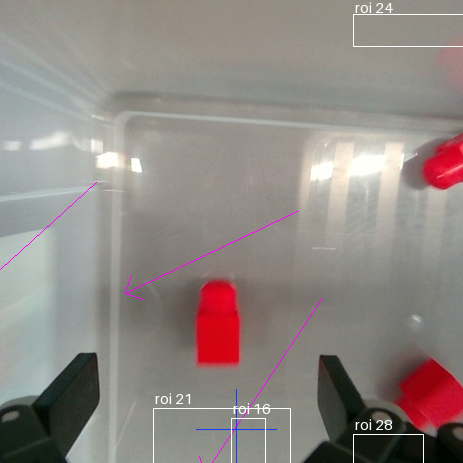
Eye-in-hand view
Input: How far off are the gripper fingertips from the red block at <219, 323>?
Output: about 100 mm
